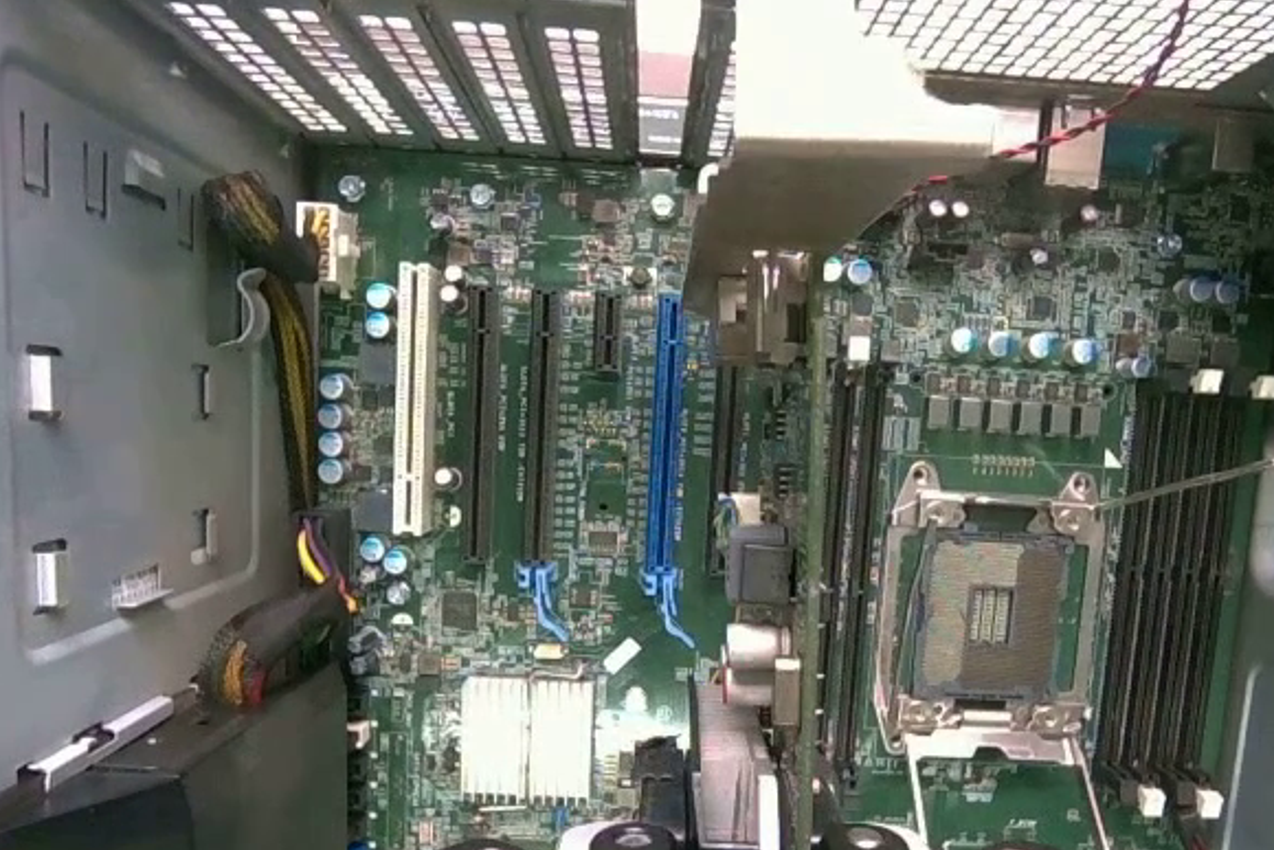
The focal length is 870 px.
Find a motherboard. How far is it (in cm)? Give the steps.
Position in the image: (574, 482)
Endpoints: (323, 496), (1249, 524)
Size in the image = √((1249 - 323)² + (524 - 496)²) = 926 px
Actual size ≈ 31.9 cm
Depth = focal length × actual size / size in the image = 870 × 31.9 / 926 = 30.0 cm
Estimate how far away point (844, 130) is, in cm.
7.8
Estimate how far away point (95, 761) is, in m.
0.182
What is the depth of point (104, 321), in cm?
18.4
